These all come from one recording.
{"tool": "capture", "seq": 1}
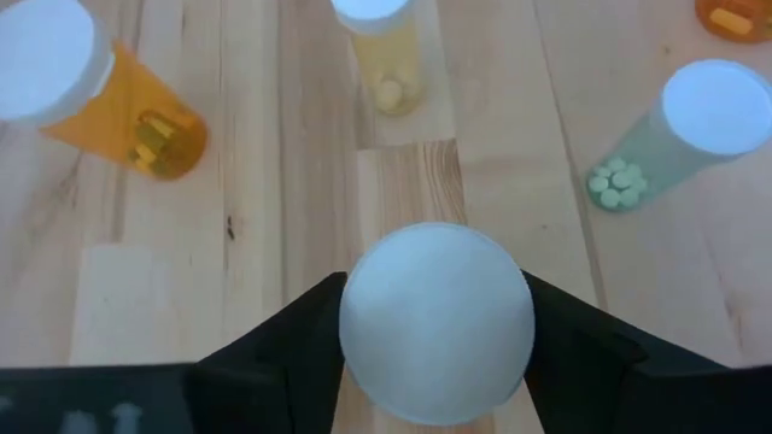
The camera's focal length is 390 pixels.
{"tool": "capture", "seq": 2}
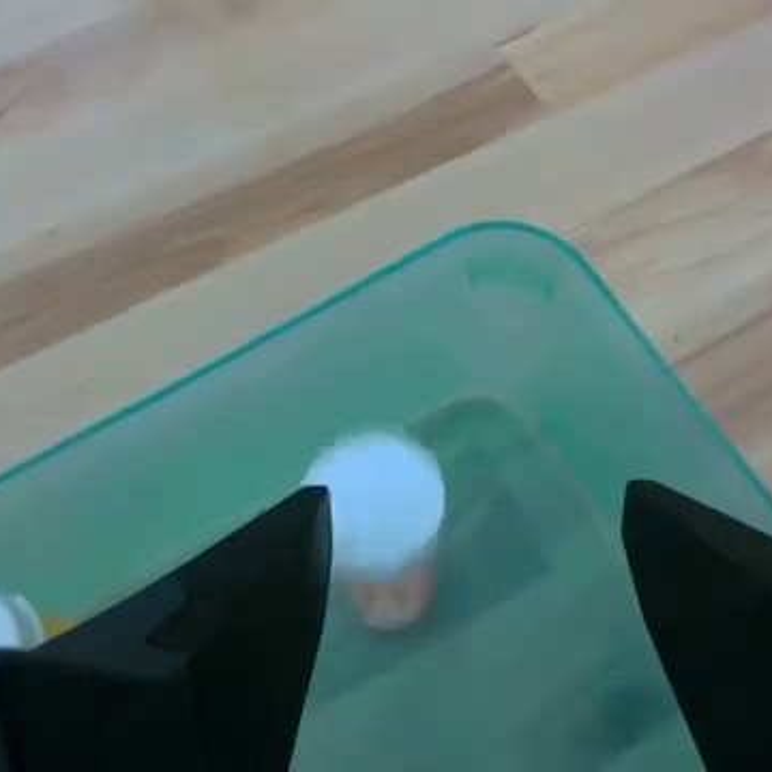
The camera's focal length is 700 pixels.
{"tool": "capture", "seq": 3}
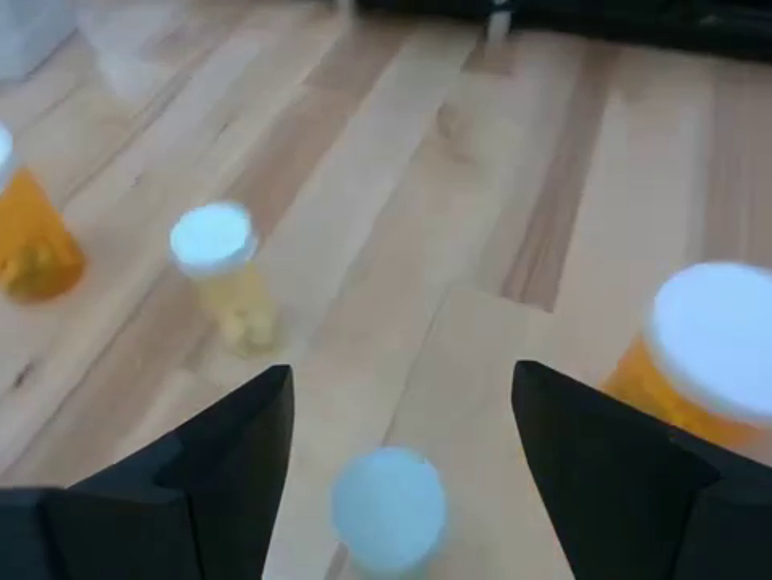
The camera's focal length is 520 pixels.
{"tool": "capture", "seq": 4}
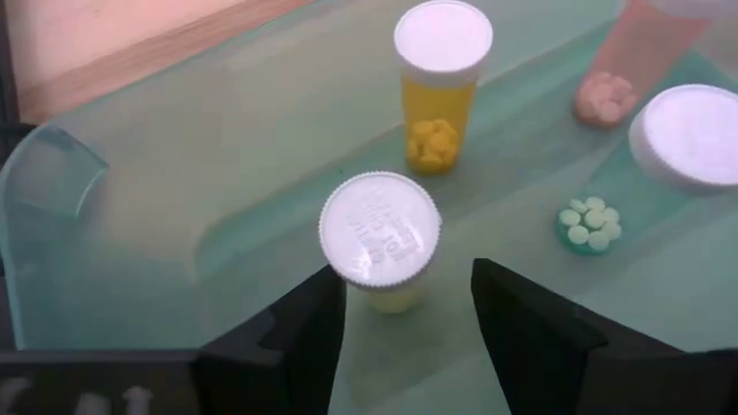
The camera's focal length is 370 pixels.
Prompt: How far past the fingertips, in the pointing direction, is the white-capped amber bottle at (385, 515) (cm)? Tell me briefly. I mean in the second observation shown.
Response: Around 1.6 centimetres forward.

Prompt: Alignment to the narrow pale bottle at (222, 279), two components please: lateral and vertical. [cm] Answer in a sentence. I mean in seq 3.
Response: Move 5.3 centimetres to the left and 0.2 centimetres up.

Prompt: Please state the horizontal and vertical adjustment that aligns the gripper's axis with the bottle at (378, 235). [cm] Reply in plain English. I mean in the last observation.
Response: 0.9 centimetres to the left and 2.0 centimetres up to line up with the bottle at (378, 235).

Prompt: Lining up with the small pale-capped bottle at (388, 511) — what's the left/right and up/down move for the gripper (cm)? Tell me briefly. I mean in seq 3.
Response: 0.2 centimetres to the left and 3.1 centimetres down, roughly.

